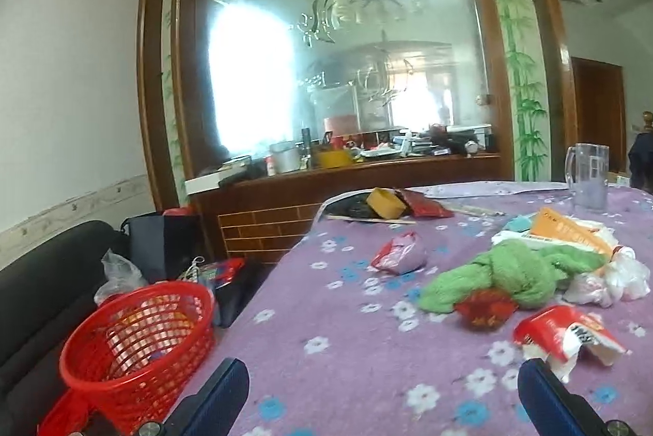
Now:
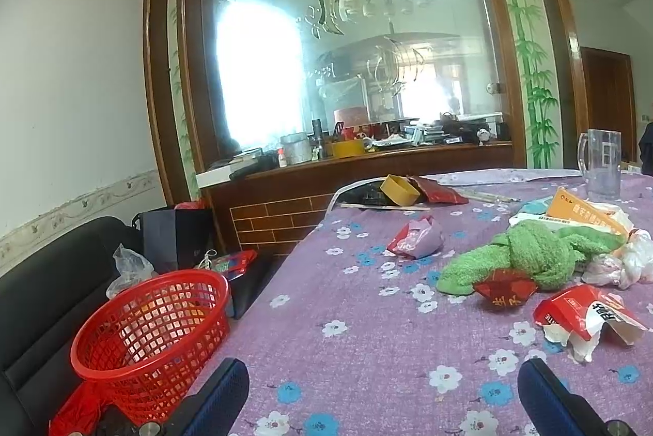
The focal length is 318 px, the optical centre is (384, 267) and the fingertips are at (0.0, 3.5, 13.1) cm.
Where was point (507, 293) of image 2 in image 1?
[487, 314]
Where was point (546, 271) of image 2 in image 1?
[527, 290]
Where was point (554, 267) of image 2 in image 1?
[535, 286]
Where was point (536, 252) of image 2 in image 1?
[517, 272]
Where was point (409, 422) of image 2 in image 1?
out of view
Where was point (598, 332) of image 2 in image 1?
[575, 355]
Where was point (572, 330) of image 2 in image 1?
[549, 352]
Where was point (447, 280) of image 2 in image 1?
[428, 298]
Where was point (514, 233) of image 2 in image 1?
[496, 253]
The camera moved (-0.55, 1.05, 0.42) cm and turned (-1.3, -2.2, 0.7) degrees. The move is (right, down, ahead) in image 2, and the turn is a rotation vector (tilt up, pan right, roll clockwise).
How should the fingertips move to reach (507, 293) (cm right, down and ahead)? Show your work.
In image 1: (487, 314)
Lens distortion: small
Without the rotation = (487, 314) rotated by (1.3, 2.2, -0.7) degrees = (501, 306)
Shift in y = 306 − 293 = 13 px
Pixels from centre = 306 − 267 = 39 px
Depth = (focal length × move down − pixels from centre × move ahead) ÷ shift = (318 × 1.05 − 39 × 0.42) ÷ 13 = (333.9 − 16.38) ÷ 13 = 317.52 ÷ 13 = 24.4 cm
Right of the camera ≈ 10.1 cm
Down from the camera ≈ 2.1 cm
Offset = (right, down, depth) − fingertips = (10.1, 2.1, 24.4) − (0.0, 3.5, 13.1) = (10.1, -1.4, 11.3) cm
Between the fingers? no
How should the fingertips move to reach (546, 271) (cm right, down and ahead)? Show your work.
In image 1: (527, 290)
Lens distortion: too large to triangulate
Estimated depth ≈ 26.6 cm
Right of the camera ≈ 14.9 cm
Down from the camera ≈ 0.3 cm
Offset = (right, down, depth) − fingertips = (14.9, 0.3, 26.6) − (0.0, 3.5, 13.1) = (14.9, -3.2, 13.5) cm
Between the fingers? no
